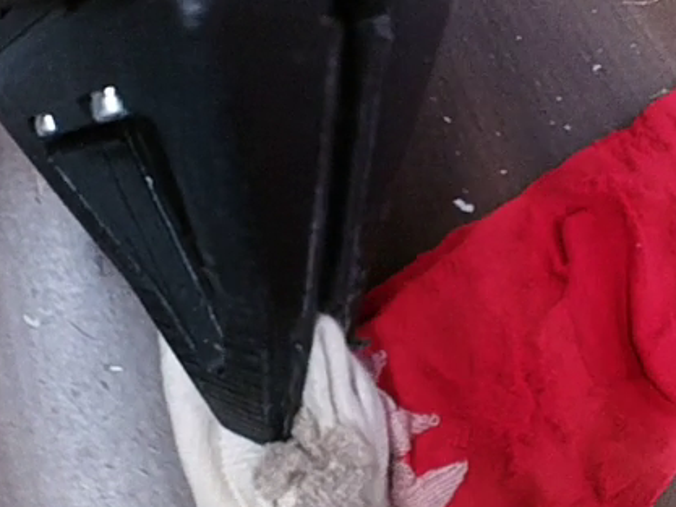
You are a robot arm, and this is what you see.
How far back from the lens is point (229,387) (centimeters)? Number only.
8.5

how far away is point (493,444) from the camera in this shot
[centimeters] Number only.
10.8

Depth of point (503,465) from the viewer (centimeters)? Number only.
10.6

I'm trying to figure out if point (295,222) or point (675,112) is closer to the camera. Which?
point (295,222)

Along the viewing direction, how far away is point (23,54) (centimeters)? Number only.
5.7

